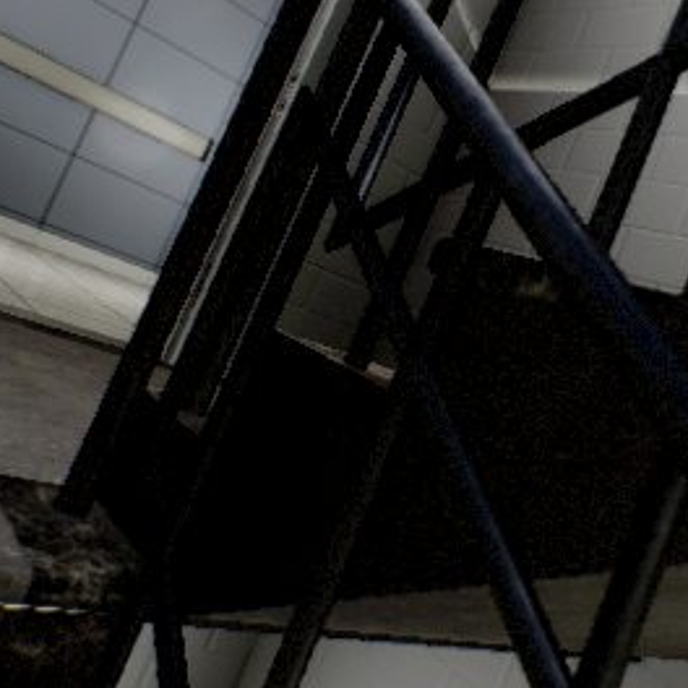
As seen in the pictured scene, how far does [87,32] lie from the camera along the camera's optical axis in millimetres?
5683

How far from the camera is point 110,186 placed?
6.03 meters

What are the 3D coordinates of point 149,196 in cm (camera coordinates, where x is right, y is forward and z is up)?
(-131, 617, 107)

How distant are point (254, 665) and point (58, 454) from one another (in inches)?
88.4

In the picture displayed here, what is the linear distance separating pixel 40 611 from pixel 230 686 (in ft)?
8.64

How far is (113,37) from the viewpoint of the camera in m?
5.76

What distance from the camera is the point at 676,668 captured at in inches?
81.9

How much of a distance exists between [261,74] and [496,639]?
92 cm

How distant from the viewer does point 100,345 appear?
283cm

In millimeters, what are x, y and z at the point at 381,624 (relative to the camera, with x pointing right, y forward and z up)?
(59, 1101, -350)

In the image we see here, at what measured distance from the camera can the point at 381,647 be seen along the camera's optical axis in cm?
296

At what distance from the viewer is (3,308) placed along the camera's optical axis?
2819mm

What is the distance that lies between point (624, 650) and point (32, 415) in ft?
4.59

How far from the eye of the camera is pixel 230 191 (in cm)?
126

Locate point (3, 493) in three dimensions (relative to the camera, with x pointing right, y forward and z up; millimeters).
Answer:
(-447, 1264, -196)

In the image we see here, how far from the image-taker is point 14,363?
2097 millimetres
